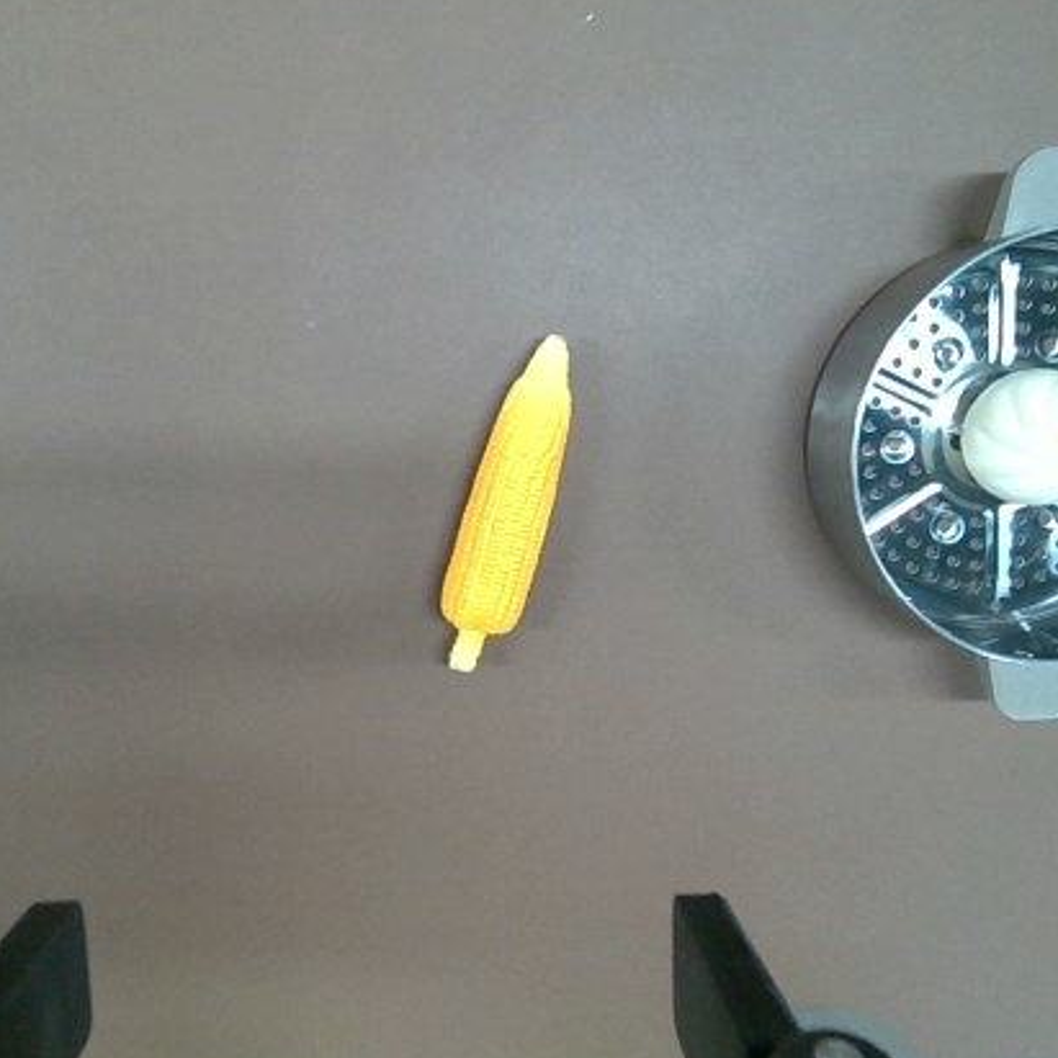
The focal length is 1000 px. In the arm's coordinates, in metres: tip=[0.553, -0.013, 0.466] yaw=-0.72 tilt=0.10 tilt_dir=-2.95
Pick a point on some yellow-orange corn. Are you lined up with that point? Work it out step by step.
Yellow-orange corn: at (510, 516)
Spot straight below the gripper: (467, 506)
Gap right in the image: about 0.026 m
Gap up in the image: about -0.004 m
Image right, in the arm's axes = (cos(yaw), sin(yaw)) = (cos(-0.72), sin(-0.72)) = (0.752, -0.659)
Image up, in the arm's axes = (-sin(yaw), cos(yaw)) = (0.659, 0.752)
Move = gap right * image right + gap up * image up = 0.026 * (0.752, -0.659) + (-0.004) * (0.659, 0.752) = (0.017, -0.020) m
Target = tip + move = (0.553, -0.013) + (0.017, -0.020) = (0.570, -0.033) m
Distance to move = sqrt(0.017^2 + (-0.020)^2) = 0.026 m
Lined up (within 0.02 m)? 0.026 >= 0.02, so no
